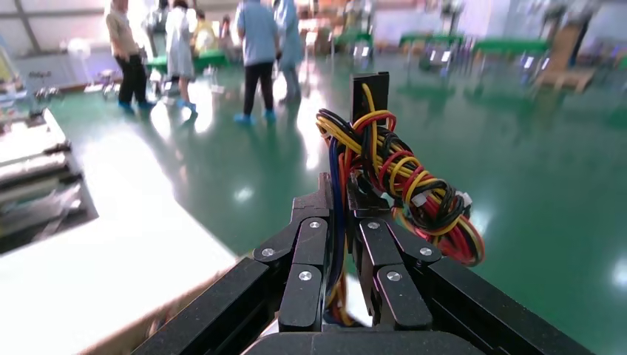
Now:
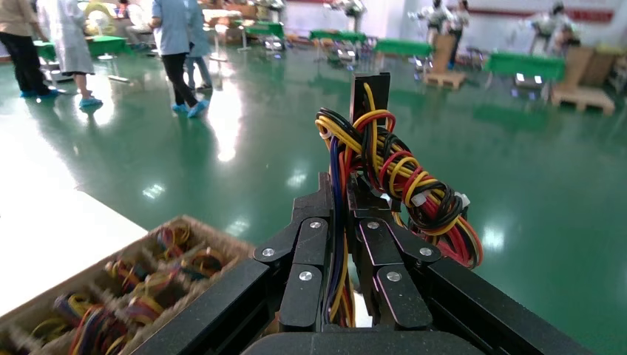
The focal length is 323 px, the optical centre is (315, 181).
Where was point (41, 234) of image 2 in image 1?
[124, 245]
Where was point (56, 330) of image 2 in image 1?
out of view
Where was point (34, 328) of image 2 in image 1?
out of view
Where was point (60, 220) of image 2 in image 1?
[143, 229]
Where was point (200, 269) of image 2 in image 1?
hidden
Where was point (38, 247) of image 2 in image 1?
[118, 259]
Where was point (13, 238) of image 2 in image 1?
[99, 246]
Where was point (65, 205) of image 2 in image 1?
[150, 213]
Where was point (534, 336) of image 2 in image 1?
on the gripper
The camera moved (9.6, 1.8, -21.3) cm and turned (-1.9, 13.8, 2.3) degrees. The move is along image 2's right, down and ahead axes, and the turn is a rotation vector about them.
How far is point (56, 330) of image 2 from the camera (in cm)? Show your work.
Same point in image 1: out of view, so can't triangulate
Estimated depth: about 46.1 cm
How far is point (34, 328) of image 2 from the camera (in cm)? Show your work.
Same point in image 1: out of view, so can't triangulate
Estimated depth: about 45.3 cm
